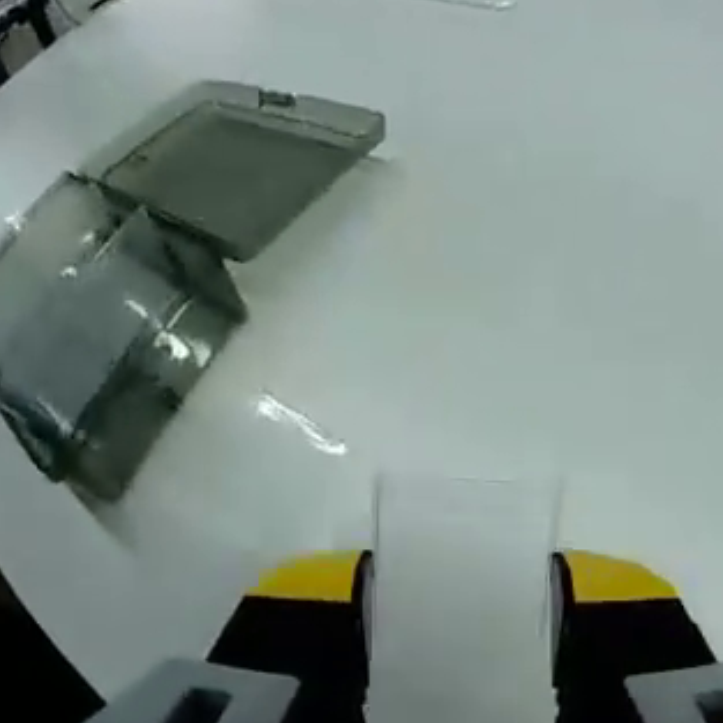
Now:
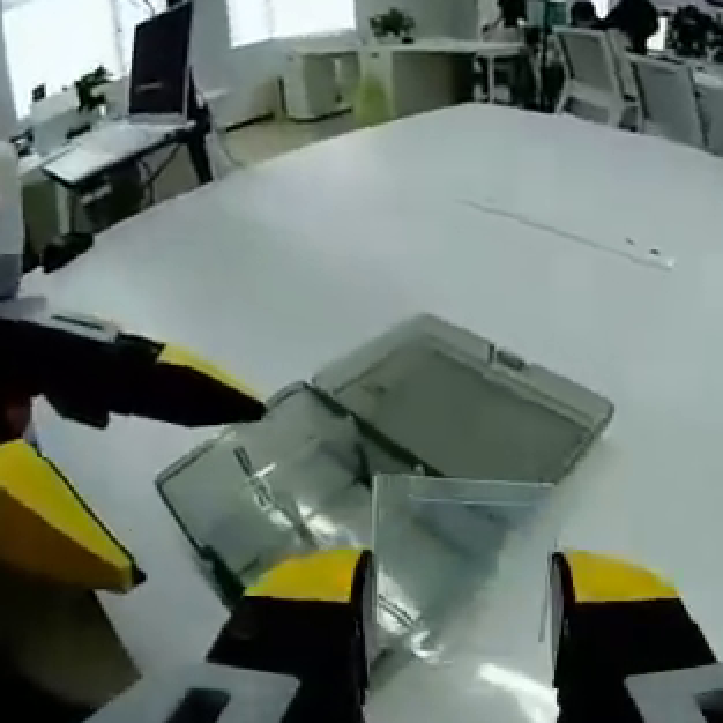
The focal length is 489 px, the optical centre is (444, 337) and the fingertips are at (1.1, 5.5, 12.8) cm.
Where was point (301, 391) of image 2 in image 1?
[69, 183]
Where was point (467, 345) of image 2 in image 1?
[240, 97]
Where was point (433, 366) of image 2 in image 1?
[214, 131]
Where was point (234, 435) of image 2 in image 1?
[12, 246]
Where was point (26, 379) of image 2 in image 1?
out of view
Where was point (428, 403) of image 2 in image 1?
[204, 167]
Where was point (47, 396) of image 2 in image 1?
out of view
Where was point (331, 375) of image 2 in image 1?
[100, 160]
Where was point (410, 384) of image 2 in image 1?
[180, 150]
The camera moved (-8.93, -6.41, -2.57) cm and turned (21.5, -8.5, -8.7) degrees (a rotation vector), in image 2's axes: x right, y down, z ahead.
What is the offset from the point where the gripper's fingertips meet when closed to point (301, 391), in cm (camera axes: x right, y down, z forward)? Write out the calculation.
In image 1: (69, 183)
Lens distortion: too large to triangulate
Depth ≈ 29.9 cm
Right of the camera ≈ -9.1 cm
Down from the camera ≈ 3.4 cm
Offset = (right, down, depth) - fingertips = (-9.1, 3.4, 29.9) - (1.1, 5.5, 12.8) = (-10.2, -2.1, 17.1) cm
Between the fingers? no
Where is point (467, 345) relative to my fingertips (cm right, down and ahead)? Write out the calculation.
In image 1: (240, 97)
Lens distortion: too large to triangulate
Depth ≈ 35.8 cm
Right of the camera = (x - centre x) * depth / focal length = (467 - 444) * 35.8 / 489 = 1.7 cm
Down from the camera = (y - centre y) * depth / focal length = (345 - 337) * 35.8 / 489 = 0.6 cm
Offset = (right, down, depth) - fingertips = (1.7, 0.6, 35.8) - (1.1, 5.5, 12.8) = (0.6, -4.9, 23.0) cm
Between the fingers? no
